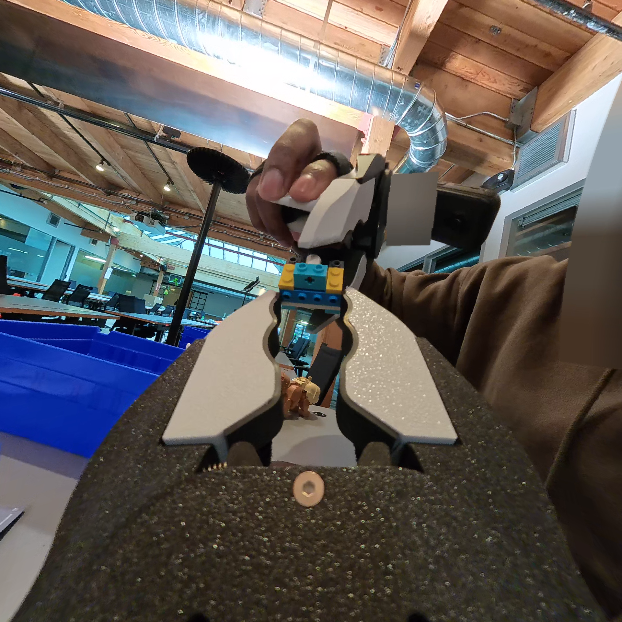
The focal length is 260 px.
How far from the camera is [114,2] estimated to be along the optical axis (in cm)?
151.3

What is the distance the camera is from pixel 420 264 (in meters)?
3.51

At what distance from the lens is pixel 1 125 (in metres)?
4.26

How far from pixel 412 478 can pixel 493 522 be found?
1.5 centimetres

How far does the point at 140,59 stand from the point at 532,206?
3292 mm

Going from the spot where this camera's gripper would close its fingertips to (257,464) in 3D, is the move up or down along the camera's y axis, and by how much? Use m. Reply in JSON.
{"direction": "down", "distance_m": 0.043}

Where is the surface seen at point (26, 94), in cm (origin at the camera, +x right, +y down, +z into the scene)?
(-367.0, -280.0, 336.9)

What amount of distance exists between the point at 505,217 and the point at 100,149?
5681 mm

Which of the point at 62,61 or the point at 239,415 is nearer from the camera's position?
the point at 239,415

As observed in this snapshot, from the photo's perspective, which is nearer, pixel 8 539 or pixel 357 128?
pixel 8 539

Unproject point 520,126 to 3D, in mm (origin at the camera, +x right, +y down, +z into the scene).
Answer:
(1748, -1537, 2174)

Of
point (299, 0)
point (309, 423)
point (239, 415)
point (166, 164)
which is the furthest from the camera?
point (166, 164)

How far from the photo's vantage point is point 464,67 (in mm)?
2065

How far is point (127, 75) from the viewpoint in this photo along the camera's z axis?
6.854 ft

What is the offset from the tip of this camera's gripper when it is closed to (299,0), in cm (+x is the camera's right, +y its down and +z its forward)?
(-8.2, -229.7, 179.2)

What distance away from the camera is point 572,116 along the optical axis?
1.87 meters

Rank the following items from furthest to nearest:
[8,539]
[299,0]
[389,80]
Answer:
[299,0] → [389,80] → [8,539]

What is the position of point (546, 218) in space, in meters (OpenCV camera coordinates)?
(1.863, -0.736, 2.068)

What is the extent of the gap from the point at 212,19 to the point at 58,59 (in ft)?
4.94

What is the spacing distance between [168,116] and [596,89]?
10.244ft

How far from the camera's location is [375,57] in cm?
209.3

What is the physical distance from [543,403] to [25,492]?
46.1 centimetres

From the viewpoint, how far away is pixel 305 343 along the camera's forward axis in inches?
178.35

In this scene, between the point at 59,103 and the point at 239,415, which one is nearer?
the point at 239,415

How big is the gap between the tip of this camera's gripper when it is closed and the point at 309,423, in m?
0.49

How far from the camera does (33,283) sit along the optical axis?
15.033 ft

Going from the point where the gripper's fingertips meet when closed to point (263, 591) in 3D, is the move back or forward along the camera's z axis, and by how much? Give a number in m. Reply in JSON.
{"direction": "back", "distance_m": 0.106}
